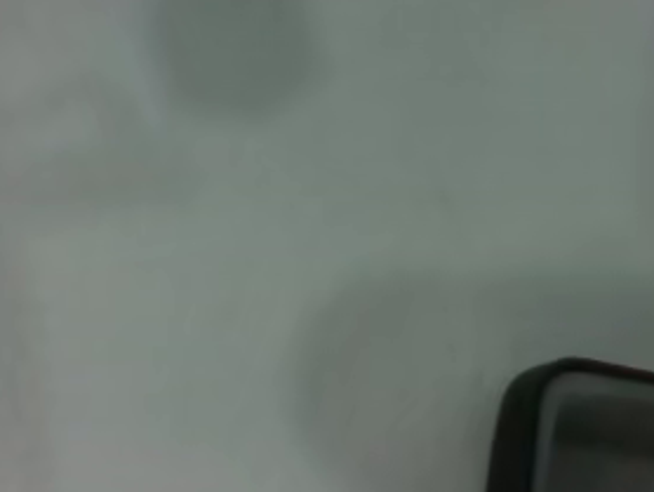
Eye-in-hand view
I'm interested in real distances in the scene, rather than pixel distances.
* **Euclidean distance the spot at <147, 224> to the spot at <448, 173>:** 5.5 cm
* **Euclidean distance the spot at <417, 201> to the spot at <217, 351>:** 4.5 cm
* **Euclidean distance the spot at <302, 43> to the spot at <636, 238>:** 7.2 cm
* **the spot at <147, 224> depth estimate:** 22.6 cm
